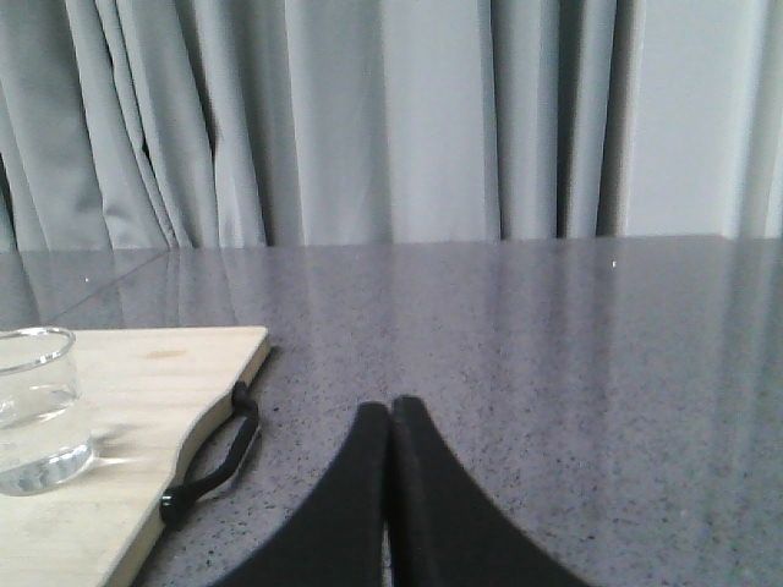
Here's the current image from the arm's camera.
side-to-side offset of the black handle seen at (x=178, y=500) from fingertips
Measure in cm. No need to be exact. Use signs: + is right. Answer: -9
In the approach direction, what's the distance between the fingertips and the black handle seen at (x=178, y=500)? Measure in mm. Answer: 116
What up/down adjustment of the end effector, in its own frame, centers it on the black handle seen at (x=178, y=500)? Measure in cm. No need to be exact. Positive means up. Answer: -11
